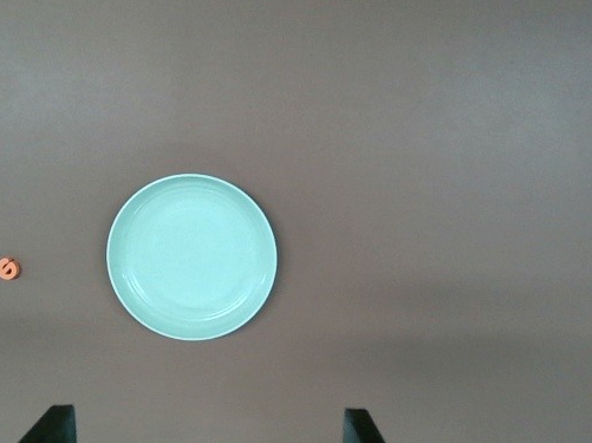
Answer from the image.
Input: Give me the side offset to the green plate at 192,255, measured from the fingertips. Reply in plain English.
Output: Just about 1.9 in to the left.
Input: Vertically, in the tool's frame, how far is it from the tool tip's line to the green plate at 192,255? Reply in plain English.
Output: 0.4 in up relative to the gripper axis.
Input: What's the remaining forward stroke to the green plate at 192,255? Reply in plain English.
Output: Still 15.5 in.
